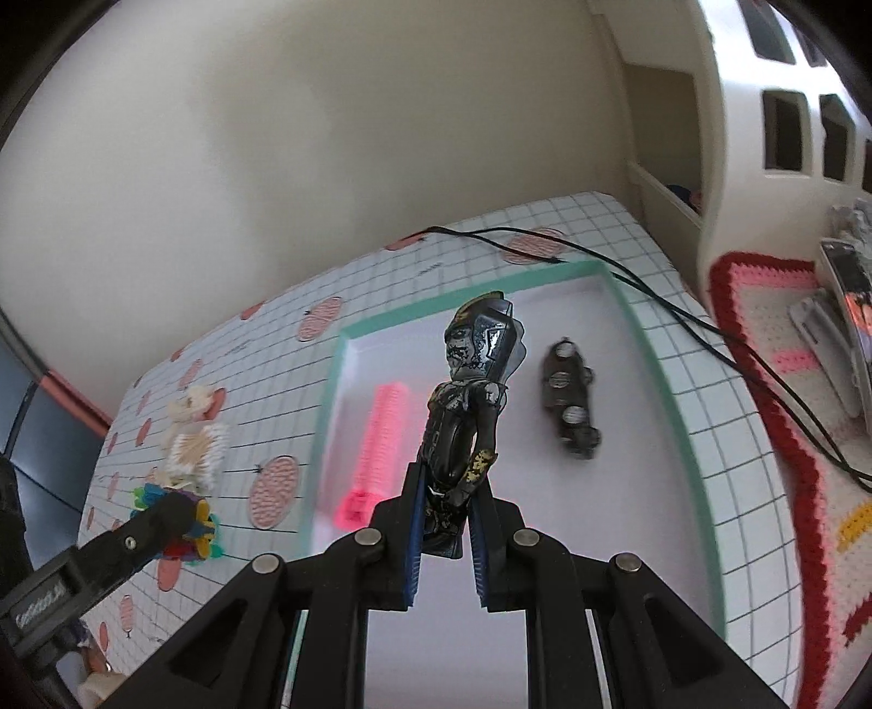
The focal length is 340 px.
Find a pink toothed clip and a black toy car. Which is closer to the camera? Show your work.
Pink toothed clip: pixel (376, 461), depth ≈ 20.2 cm
Black toy car: pixel (567, 380), depth ≈ 17.8 cm
Comparison: 17.8 < 20.2
Closer to the camera: black toy car
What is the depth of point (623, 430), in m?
0.178
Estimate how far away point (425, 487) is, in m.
0.110
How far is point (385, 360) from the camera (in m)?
0.285
